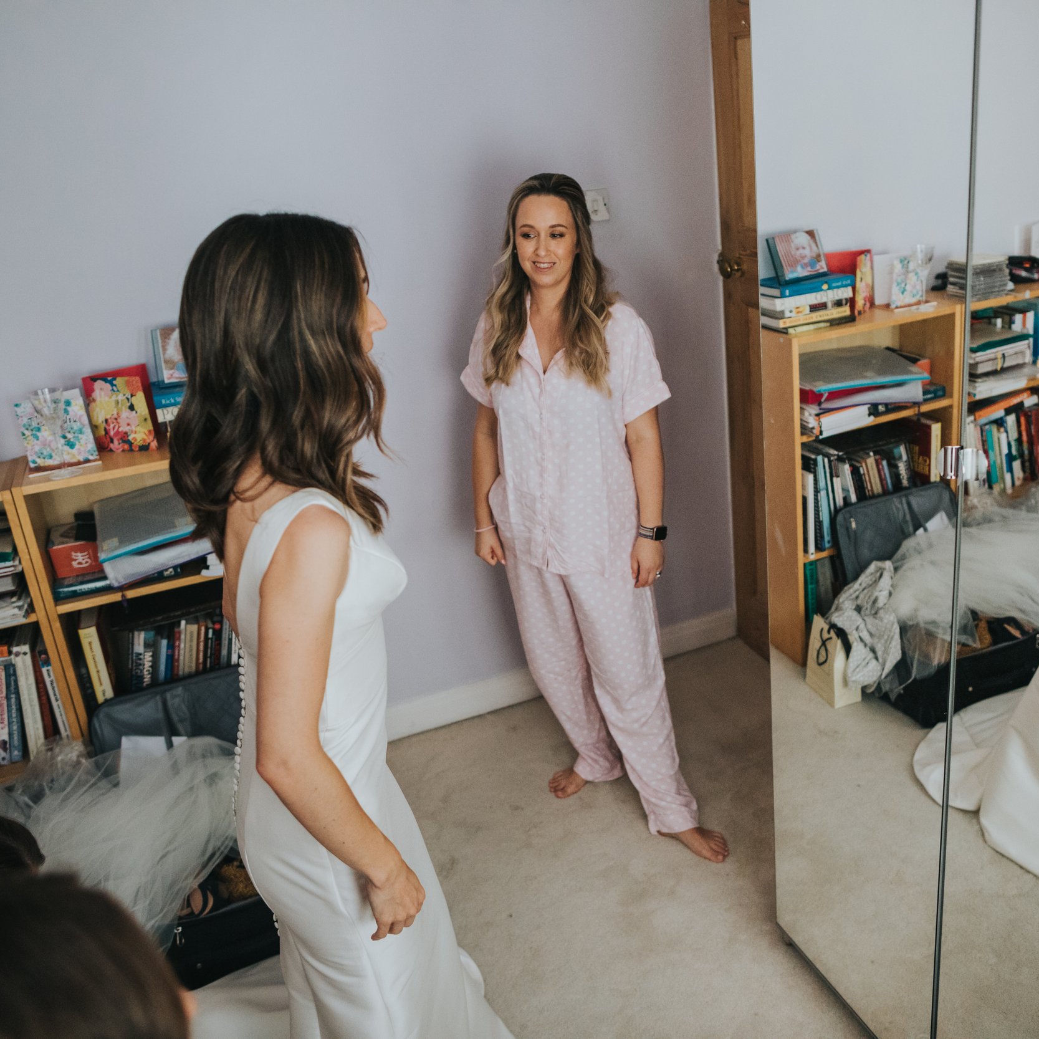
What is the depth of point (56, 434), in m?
2.195
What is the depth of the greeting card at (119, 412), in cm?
228.7
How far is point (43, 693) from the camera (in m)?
2.301
